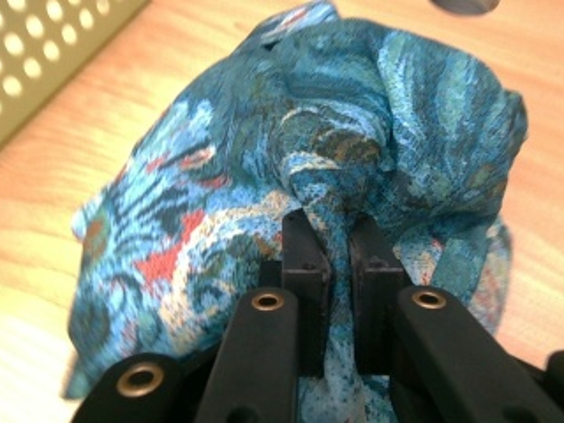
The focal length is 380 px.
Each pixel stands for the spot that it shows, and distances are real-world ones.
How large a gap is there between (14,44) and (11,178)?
6.9cm

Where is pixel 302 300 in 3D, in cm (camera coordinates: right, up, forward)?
(0.4, -1.8, 7.6)

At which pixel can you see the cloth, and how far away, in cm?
(305,166), 8.7 cm

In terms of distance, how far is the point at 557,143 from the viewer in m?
0.20

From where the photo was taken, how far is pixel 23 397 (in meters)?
0.16

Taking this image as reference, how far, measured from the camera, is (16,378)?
0.533ft

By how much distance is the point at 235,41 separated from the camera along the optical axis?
0.818 feet

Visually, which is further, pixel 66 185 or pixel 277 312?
pixel 66 185

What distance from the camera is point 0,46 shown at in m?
0.19

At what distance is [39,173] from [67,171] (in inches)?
0.61

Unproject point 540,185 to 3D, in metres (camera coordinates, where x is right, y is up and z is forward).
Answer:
(0.132, 0.013, 0.192)

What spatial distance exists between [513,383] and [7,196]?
235 millimetres

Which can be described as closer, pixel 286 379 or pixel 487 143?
pixel 286 379

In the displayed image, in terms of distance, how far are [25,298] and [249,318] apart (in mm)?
160

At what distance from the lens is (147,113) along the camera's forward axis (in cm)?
22.5

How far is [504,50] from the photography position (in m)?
0.23

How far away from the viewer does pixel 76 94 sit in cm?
23.4

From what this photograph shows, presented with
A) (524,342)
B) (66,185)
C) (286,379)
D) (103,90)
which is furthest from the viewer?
(103,90)
